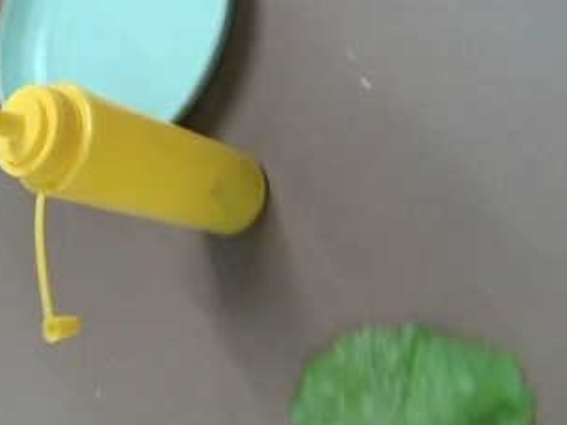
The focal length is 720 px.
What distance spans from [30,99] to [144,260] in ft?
0.57

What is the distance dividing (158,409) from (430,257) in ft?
0.58

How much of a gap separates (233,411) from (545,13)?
24.3cm

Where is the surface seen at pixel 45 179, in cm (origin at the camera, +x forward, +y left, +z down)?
(27.1, 9.3, -1.3)

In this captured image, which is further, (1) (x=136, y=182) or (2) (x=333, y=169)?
(2) (x=333, y=169)

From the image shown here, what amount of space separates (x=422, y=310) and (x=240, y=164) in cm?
11.3

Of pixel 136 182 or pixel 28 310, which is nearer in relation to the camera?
pixel 136 182

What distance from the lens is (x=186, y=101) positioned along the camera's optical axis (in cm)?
39.2

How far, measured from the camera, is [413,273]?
0.34 meters

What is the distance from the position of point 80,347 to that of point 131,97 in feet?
0.53

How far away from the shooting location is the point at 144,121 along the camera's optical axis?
0.30m

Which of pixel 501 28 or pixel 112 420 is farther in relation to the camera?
pixel 112 420

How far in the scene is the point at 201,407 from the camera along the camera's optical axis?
1.281 ft

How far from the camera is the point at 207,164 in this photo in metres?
0.34

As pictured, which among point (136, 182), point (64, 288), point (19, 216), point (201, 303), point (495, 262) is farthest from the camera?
point (19, 216)

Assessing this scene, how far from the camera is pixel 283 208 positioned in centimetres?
38.2

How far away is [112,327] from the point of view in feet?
1.41

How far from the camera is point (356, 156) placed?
0.36m

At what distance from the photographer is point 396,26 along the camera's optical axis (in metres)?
0.36

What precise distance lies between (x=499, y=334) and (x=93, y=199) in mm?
181

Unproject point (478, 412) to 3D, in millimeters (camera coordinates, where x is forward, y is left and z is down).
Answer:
(310, -79, 82)

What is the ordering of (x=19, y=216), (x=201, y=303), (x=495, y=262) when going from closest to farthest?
(x=495, y=262), (x=201, y=303), (x=19, y=216)

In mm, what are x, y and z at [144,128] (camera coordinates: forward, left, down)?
(296, 59, -35)
